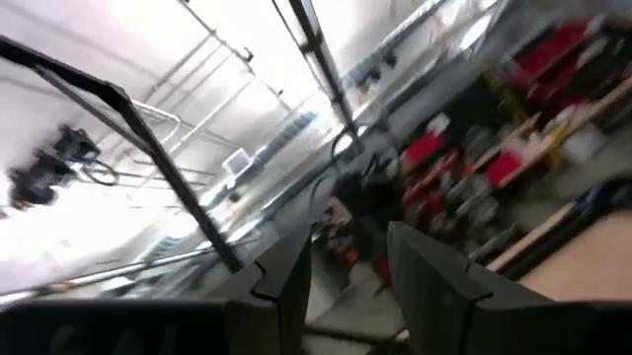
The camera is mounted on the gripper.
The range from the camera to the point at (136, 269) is 3.95 metres.
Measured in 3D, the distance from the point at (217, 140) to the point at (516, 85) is 4.07 metres.
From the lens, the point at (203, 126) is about 3.14 metres away.
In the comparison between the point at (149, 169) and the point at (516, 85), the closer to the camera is the point at (149, 169).
